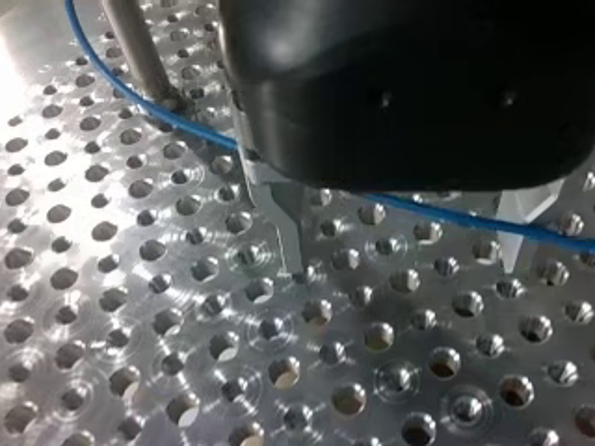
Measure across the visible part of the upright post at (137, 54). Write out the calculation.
Actual span ≈ 1.0 cm
Edge pixels: (127, 59), (154, 47)
Span in pixels = √((154 - 127)² + (59 - 47)²) = 30 px
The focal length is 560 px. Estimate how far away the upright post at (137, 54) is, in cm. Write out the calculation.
Depth = focal length · actual span / span in pixels = 560 · 1.0 / 30 = 18.7 cm
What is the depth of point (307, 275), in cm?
17.8
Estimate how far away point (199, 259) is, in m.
0.18
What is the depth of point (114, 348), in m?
0.17
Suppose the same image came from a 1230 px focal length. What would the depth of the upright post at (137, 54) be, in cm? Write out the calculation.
Depth = focal length · actual span / span in pixels = 1230 · 1.0 / 30 = 41.0 cm
